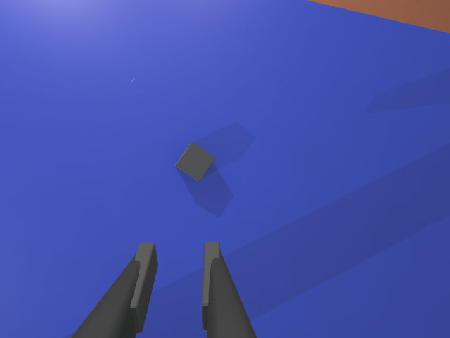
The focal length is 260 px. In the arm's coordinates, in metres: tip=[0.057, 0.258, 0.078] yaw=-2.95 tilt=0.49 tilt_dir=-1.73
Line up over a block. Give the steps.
Block: pixel (195, 161)
Where the gripper would land: (174, 212)
Error right in the image ~ 0.017 m
Error up in the image ~ 0.047 m
Image right, in the arm's axes = (cos(yaw), sin(yaw)) = (cos(-2.95), sin(-2.95)) = (-0.982, -0.190)
Image up, in the arm's axes = (-sin(yaw), cos(yaw)) = (0.190, -0.982)
Move = error right * image right + error up * image up = 0.017 * (-0.982, -0.190) + 0.047 * (0.190, -0.982) = (-0.008, -0.049) m
Goal = tip + move = (0.057, 0.258) + (-0.008, -0.049) = (0.049, 0.209) m
Distance to move = sqrt((-0.008)**2 + (-0.049)**2) = 0.050 m
Lined up to begin with (within 0.02 m)? 0.050 >= 0.02, so no
